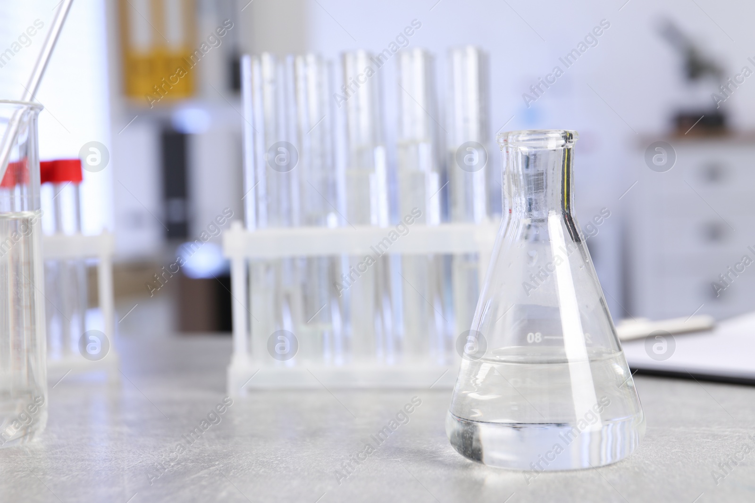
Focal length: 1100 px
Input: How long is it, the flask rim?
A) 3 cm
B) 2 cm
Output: A
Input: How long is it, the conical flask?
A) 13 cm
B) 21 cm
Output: A
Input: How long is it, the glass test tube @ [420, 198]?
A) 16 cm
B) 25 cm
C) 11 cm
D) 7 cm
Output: A
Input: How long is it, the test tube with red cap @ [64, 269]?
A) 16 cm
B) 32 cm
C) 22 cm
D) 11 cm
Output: D
